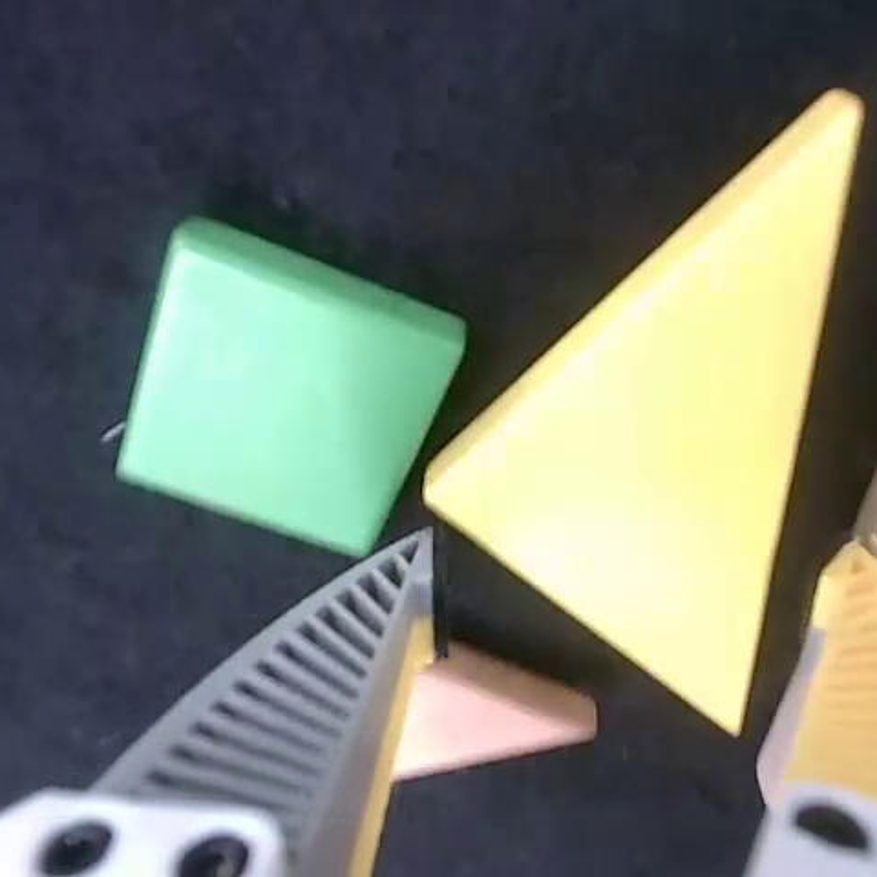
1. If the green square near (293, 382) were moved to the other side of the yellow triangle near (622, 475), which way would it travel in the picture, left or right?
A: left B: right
B
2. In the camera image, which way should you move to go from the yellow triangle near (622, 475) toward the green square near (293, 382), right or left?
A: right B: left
B
